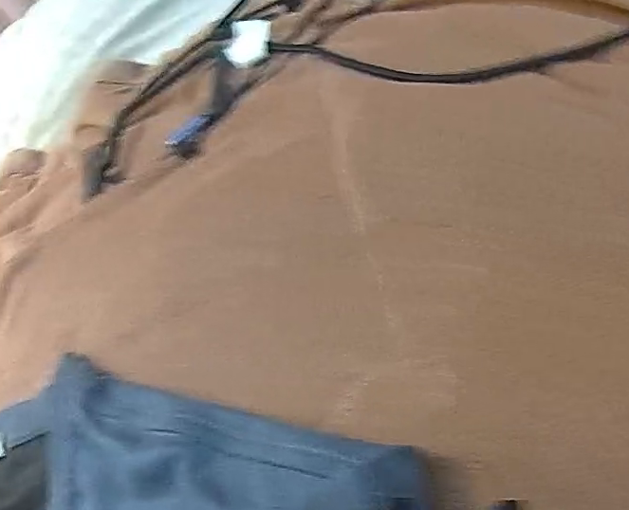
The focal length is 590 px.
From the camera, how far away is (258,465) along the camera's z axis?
168mm

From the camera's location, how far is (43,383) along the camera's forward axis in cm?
27.3

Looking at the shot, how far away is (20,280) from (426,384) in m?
0.293

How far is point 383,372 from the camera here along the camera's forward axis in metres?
0.159

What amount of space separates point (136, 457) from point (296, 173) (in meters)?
0.118

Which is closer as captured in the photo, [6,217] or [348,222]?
[348,222]

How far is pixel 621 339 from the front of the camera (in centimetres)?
12.6

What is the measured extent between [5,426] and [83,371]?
0.268 ft

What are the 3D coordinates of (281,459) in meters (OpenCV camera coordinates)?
(-0.011, 0.057, 0.164)

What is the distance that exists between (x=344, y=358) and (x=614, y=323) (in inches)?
2.95

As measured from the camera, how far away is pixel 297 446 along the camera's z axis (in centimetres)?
16.2

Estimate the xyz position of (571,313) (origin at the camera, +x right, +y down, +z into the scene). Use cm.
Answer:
(6.2, 1.3, 13.7)

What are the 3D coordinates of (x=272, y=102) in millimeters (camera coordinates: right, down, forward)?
(-21, -70, 272)

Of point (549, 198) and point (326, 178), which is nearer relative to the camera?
point (549, 198)

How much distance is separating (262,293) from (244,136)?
93 mm

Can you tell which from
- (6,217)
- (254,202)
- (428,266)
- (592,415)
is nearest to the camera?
(592,415)

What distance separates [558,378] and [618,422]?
0.060 feet

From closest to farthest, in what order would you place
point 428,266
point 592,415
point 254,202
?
point 592,415 → point 428,266 → point 254,202

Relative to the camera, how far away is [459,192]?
178mm

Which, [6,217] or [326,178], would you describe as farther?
[6,217]

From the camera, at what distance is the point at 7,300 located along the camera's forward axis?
34.8 centimetres

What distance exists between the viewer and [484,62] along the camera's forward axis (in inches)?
8.08

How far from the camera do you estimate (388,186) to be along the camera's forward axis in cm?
19.6
